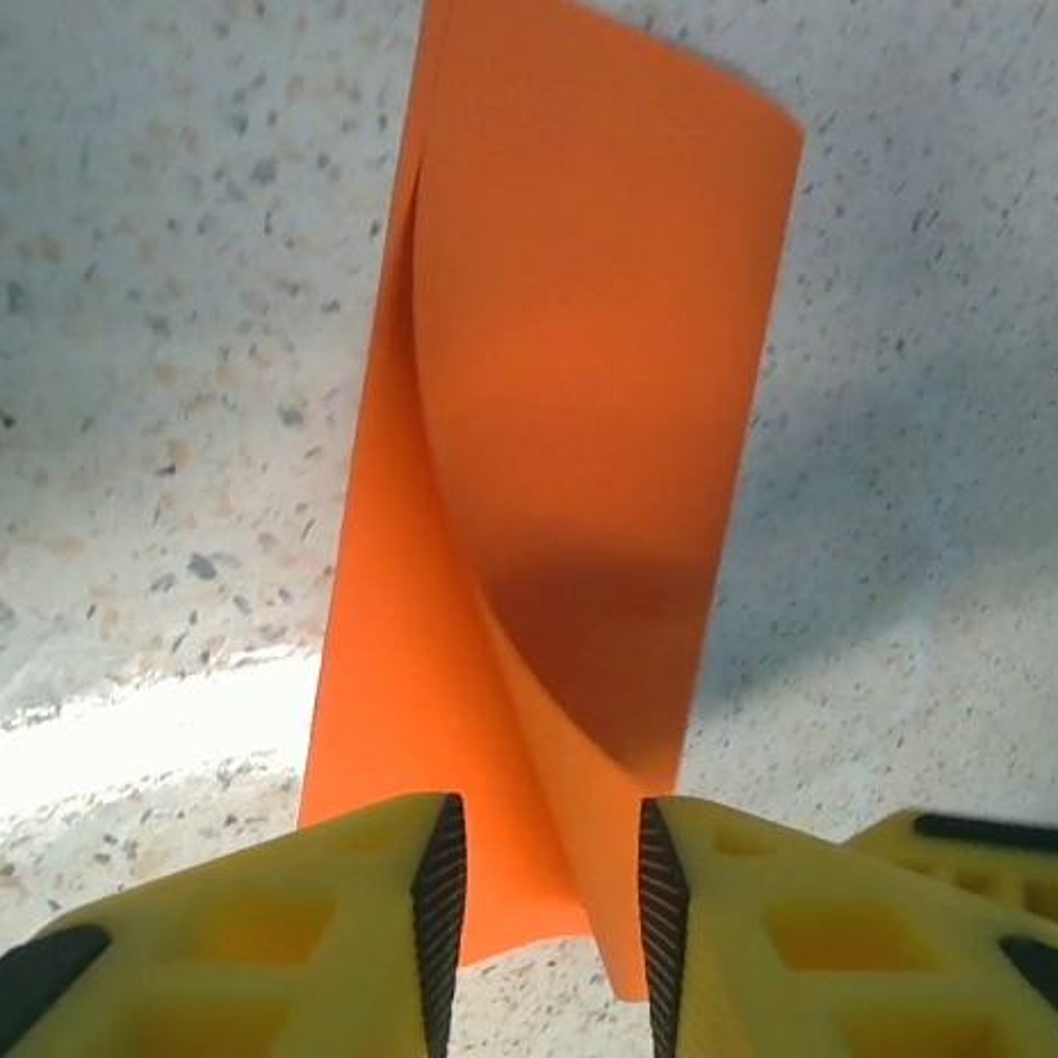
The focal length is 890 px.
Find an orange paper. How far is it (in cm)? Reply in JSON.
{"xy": [593, 190], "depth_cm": 16.1}
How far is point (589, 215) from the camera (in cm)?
16.2
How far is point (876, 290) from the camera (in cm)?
22.6
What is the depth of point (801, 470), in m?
0.226
